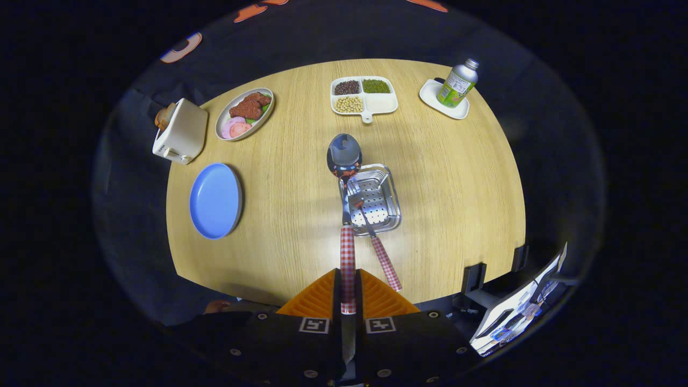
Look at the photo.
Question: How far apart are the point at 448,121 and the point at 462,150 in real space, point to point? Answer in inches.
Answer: Approximately 3.4 inches.

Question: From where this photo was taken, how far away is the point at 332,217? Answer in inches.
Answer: Roughly 12.9 inches.

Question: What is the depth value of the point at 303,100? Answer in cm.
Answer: Its depth is about 36.9 centimeters.

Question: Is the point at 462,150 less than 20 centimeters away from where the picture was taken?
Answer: No

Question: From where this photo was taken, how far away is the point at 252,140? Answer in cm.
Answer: It's 37.2 centimeters away.

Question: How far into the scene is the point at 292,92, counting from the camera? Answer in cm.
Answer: It's 38.0 centimeters away.

